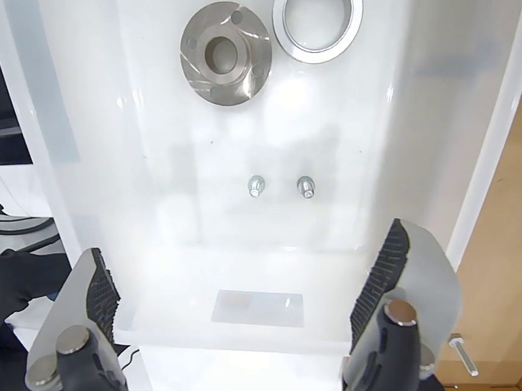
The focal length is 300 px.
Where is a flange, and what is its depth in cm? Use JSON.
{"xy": [225, 53], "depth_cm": 16.7}
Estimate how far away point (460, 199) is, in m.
0.12
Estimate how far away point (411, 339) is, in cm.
7.6
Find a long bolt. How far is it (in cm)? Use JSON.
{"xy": [464, 354], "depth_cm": 27.2}
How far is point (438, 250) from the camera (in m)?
0.10
